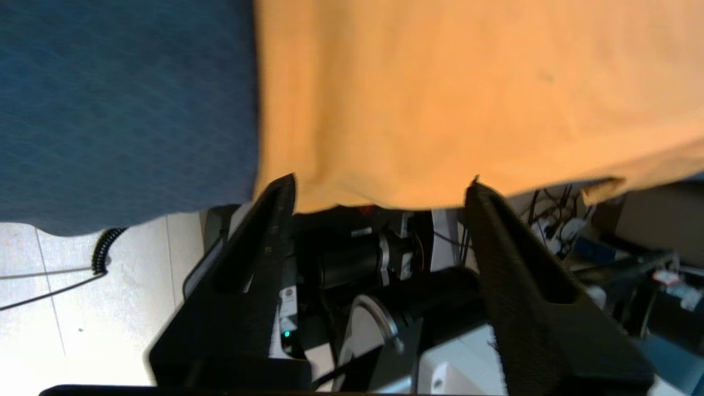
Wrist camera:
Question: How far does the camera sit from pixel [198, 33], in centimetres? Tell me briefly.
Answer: Pixel [198, 33] is at a depth of 13.1 centimetres.

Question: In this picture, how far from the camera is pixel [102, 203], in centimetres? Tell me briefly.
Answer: The z-distance from the camera to pixel [102, 203] is 16.5 centimetres.

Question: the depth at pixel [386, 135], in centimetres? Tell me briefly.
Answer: Measured from the camera, pixel [386, 135] is 18.5 centimetres away.

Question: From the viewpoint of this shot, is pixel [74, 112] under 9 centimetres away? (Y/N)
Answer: N.

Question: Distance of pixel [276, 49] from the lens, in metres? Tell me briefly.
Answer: The camera is separated from pixel [276, 49] by 0.139 metres.

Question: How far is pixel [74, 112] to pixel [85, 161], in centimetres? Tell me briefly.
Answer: Measured point to point, pixel [74, 112] and pixel [85, 161] are 2.2 centimetres apart.

